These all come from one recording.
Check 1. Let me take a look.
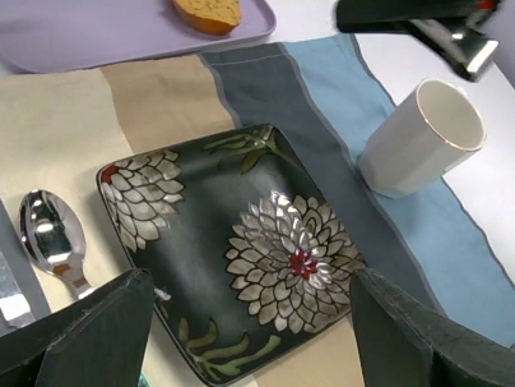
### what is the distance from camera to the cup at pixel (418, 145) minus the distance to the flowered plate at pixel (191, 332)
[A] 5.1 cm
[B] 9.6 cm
B

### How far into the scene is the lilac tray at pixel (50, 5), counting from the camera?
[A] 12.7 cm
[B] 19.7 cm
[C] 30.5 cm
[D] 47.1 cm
D

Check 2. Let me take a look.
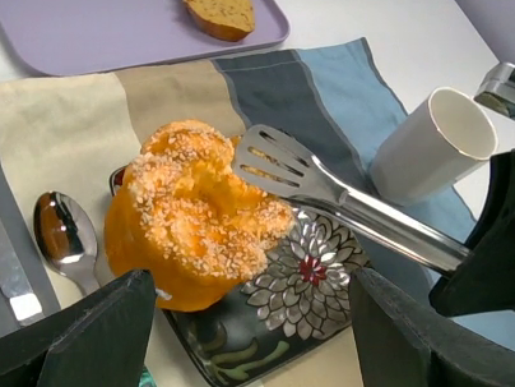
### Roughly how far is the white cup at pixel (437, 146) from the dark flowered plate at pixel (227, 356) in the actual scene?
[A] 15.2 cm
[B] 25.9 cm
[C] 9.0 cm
B

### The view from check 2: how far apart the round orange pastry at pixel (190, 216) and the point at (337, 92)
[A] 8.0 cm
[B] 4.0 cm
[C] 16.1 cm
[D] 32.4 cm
D

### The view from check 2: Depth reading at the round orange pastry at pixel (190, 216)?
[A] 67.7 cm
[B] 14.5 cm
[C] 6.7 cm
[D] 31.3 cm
D

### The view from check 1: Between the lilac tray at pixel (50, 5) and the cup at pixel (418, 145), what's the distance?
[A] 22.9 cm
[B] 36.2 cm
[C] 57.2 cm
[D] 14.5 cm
B

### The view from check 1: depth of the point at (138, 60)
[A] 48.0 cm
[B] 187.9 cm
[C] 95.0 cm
A

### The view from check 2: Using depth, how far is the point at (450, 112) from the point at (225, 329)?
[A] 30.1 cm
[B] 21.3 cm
A

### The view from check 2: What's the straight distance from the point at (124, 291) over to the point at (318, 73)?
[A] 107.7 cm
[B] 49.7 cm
B

